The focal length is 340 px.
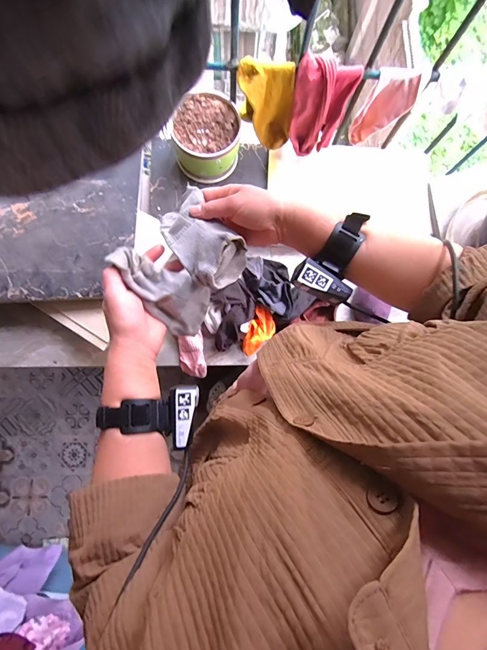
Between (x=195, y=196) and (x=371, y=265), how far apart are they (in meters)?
0.233

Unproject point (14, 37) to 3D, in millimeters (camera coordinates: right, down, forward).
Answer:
(-390, -489, 573)

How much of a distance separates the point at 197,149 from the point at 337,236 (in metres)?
0.356

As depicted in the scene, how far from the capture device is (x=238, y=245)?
42.3 cm

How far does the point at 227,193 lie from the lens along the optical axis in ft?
1.375

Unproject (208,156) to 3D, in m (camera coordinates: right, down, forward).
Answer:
(-0.061, -0.294, 0.589)

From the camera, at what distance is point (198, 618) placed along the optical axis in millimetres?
184

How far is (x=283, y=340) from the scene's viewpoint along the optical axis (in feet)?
1.229

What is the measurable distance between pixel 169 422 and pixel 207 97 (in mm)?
569

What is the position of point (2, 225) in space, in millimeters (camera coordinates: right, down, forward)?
(-465, -191, 650)

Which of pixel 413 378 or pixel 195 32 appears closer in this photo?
pixel 413 378

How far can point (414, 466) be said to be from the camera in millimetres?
162

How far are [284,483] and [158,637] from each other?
0.353 ft

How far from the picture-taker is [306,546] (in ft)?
0.573

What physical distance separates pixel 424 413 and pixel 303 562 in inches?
4.16

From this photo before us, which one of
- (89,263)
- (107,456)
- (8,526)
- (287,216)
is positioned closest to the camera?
(107,456)

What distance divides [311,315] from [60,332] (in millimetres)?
498

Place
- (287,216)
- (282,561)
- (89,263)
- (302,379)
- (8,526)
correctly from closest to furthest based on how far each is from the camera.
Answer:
1. (282,561)
2. (302,379)
3. (287,216)
4. (89,263)
5. (8,526)

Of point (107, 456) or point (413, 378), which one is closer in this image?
point (413, 378)

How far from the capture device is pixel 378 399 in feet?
0.738

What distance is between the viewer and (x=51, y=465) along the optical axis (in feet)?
4.225

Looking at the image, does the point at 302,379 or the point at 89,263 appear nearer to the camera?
the point at 302,379

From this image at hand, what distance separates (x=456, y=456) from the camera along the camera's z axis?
0.498ft
